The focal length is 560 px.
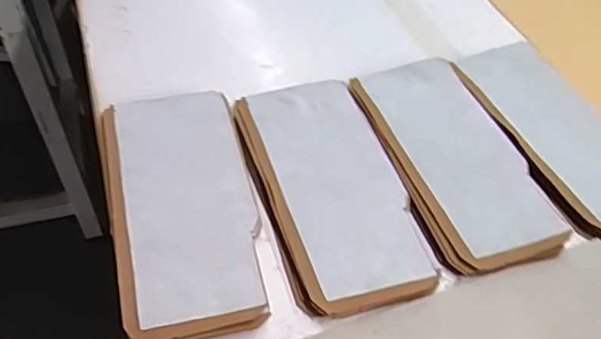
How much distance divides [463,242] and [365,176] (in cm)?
9.3

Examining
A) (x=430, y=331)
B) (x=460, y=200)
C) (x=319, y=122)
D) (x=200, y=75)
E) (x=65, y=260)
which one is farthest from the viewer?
(x=65, y=260)

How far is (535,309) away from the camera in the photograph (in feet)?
1.289

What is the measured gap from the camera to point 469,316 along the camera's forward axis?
387mm

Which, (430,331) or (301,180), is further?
(301,180)

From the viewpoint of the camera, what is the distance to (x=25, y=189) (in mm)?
1243

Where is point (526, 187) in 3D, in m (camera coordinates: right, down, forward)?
(0.186, 0.015, 0.458)

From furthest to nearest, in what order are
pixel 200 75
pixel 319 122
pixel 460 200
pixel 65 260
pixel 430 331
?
pixel 65 260, pixel 200 75, pixel 319 122, pixel 460 200, pixel 430 331

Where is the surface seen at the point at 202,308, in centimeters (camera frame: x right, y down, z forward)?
(-6.5, 9.2, 36.8)

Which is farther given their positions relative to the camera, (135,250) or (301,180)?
(301,180)

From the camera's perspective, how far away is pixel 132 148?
45.5 cm

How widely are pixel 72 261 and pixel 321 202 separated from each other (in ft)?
3.048

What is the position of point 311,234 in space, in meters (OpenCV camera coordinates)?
(0.008, 0.049, 0.421)

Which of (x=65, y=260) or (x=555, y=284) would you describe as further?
(x=65, y=260)

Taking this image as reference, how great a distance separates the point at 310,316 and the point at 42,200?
90.9 cm

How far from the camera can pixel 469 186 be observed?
1.483 ft

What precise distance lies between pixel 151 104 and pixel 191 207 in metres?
0.128

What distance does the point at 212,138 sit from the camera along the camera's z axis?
1.542 ft

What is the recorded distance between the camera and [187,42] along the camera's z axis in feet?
1.869

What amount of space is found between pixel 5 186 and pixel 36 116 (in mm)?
310

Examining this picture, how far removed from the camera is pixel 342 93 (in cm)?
52.2

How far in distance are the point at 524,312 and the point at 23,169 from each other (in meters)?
1.135

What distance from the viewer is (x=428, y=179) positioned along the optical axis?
0.453 meters
